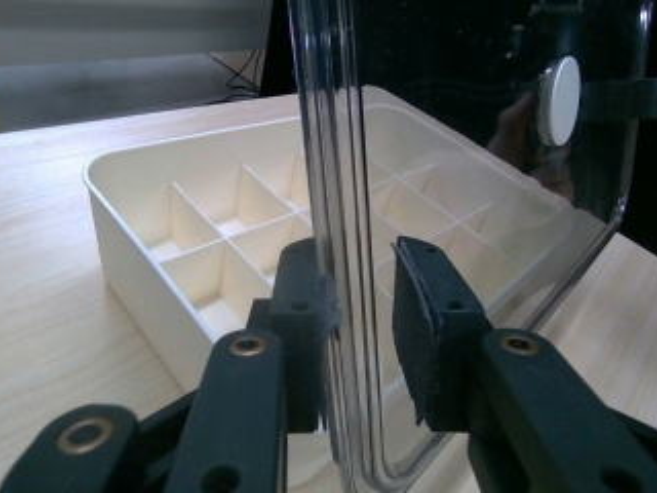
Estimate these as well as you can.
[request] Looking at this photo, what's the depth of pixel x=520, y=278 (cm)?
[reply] 22.7 cm.
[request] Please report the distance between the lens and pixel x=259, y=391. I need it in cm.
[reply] 6.2 cm.
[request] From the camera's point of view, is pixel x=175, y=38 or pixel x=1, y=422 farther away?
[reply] Pixel x=175, y=38.
